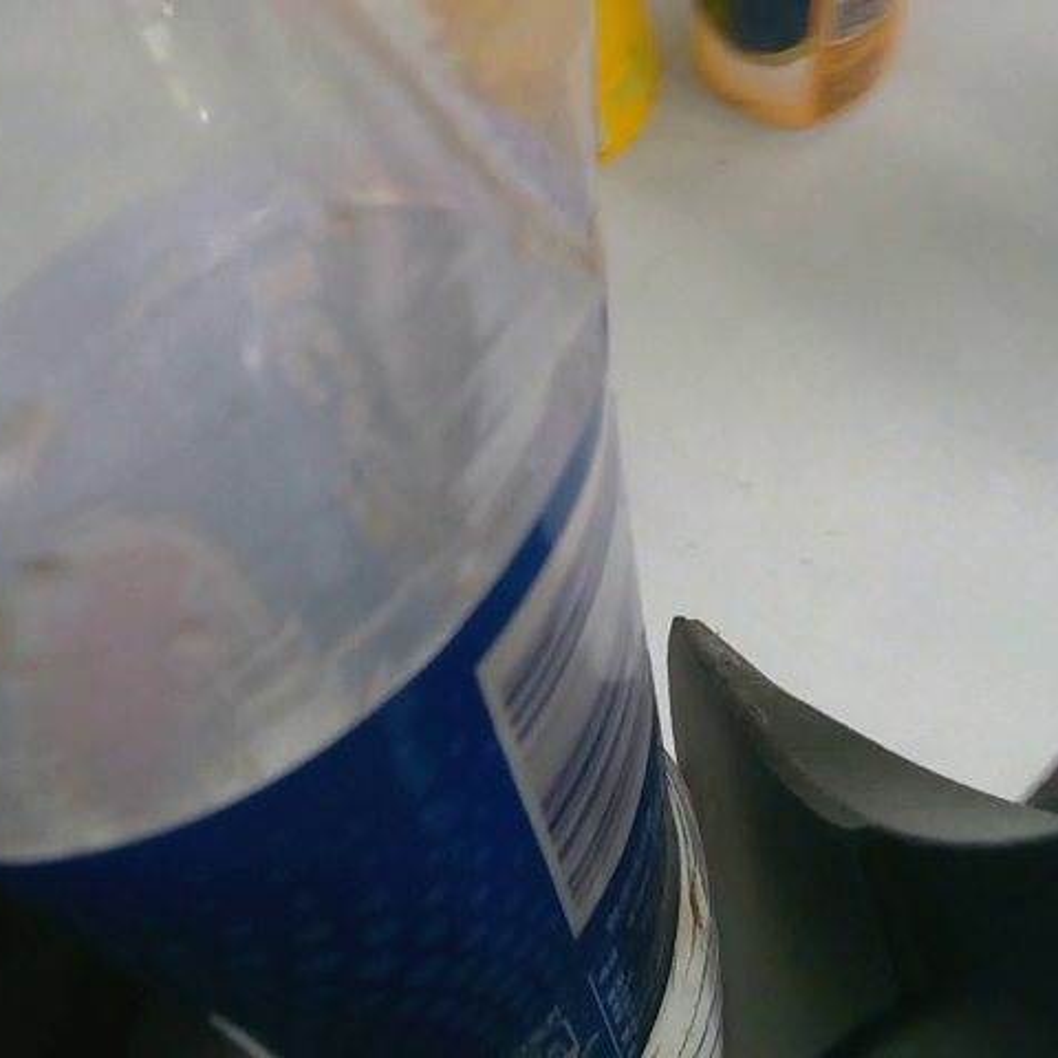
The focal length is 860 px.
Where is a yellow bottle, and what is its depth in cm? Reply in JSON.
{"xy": [787, 60], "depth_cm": 25.6}
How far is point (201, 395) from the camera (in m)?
0.26
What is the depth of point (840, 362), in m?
0.30
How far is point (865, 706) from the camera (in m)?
0.29
